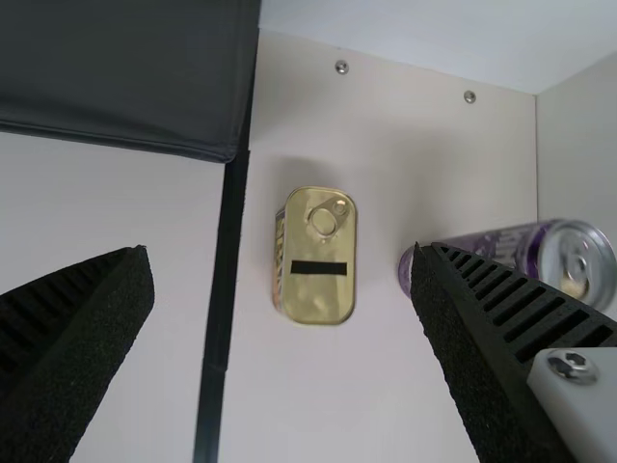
- camera-to-spot at (x=429, y=90) distance: 374 mm.
- farther from camera (the spot at (x=235, y=102) vs the spot at (x=549, y=135)): The spot at (x=549, y=135).
- camera depth of the spot at (x=232, y=34): 167 mm.
- closer to camera (the spot at (x=429, y=78) vs the spot at (x=507, y=313)): The spot at (x=507, y=313).
